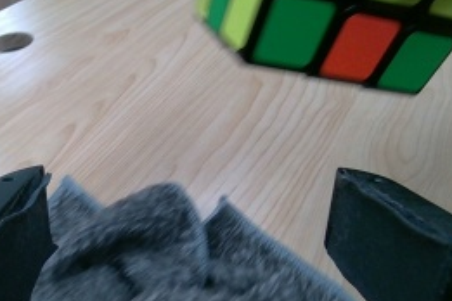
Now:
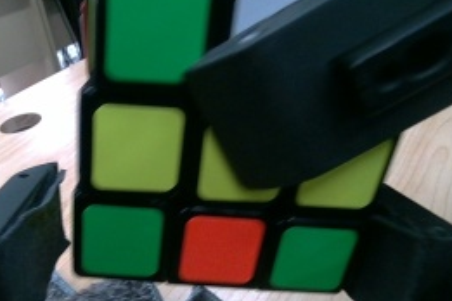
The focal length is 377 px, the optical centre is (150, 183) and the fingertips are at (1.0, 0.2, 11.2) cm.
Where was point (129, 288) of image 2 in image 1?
[167, 197]
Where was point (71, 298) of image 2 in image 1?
[117, 205]
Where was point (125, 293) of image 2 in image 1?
[165, 201]
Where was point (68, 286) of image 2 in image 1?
[92, 201]
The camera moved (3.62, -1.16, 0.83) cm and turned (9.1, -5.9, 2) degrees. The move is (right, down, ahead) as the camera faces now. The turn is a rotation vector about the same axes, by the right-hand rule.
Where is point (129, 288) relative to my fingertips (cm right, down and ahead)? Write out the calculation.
In image 1: (167, 197)
Lens distortion: small
Corrected for the turn = (167, 197) rotated by (-9.1, 5.9, -2) degrees = (209, 257)
Parallax in x = 209 - 129 = 80 px
Pixels from centre = 209 - 150 = 59 px
Depth = (focal length * move right - pixels from centre * move ahead) / parallax = (377 * 3.62 - 59 * 0.83) / 80 = (1364.74 - 48.97) / 80 = 1315.77 / 80 = 16.4 cm
Right of the camera = (x - centre x) * depth / focal length = (129 - 150) * 16.4 / 377 = -0.9 cm
Down from the camera = (y - centre y) * depth / focal length = (288 - 183) * 16.4 / 377 = 4.6 cm
Offset = (right, down, depth) - fingertips = (-0.9, 4.6, 16.4) - (1.0, 0.2, 11.2) = (-1.9, 4.4, 5.2) cm
If I closed now, would that point be between the fingertips? no
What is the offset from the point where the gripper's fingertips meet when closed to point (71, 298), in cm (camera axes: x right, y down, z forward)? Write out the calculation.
In image 1: (117, 205)
Lens distortion: small
Corrected for the turn = (117, 205) rotated by (-9.1, 5.9, -2) degrees = (158, 266)
Parallax in x = 158 - 71 = 87 px
Pixels from centre = 158 - 150 = 8 px
Depth = (focal length * move right - pixels from centre * move ahead) / parallax = (377 * 3.62 - 8 * 0.83) / 87 = (1364.74 - 6.64) / 87 = 1358.1 / 87 = 15.6 cm
Right of the camera = (x - centre x) * depth / focal length = (71 - 150) * 15.6 / 377 = -3.3 cm
Down from the camera = (y - centre y) * depth / focal length = (298 - 183) * 15.6 / 377 = 4.8 cm
Offset = (right, down, depth) - fingertips = (-3.3, 4.8, 15.6) - (1.0, 0.2, 11.2) = (-4.3, 4.6, 4.4) cm
If I closed now, would that point be between the fingertips? no
